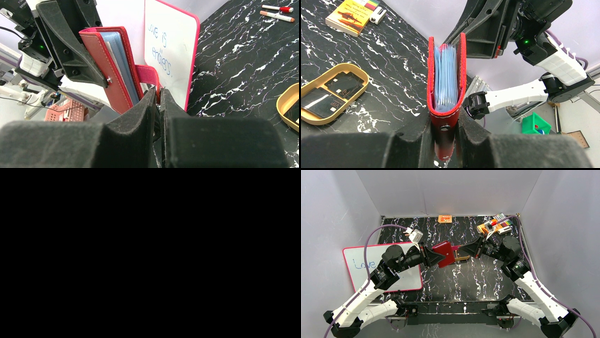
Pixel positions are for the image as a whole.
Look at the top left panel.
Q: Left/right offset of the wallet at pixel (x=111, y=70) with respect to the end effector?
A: 4.3 centimetres left.
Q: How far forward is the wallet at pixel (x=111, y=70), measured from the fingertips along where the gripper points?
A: 2.6 centimetres.
